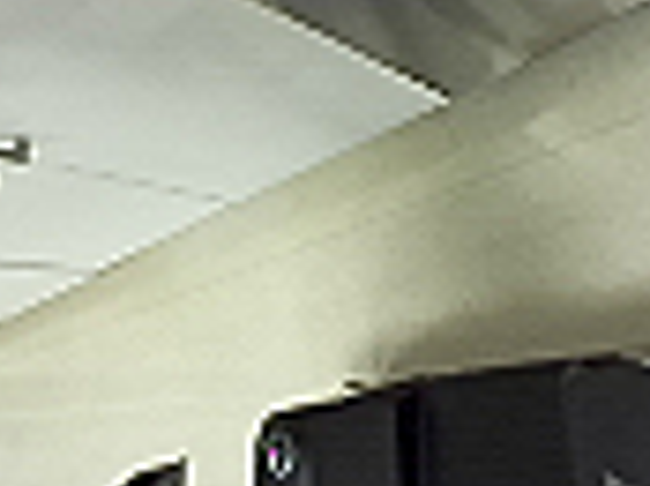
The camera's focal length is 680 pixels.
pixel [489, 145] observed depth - 104.4 cm
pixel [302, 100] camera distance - 92.3 cm
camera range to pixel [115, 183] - 111.7 cm
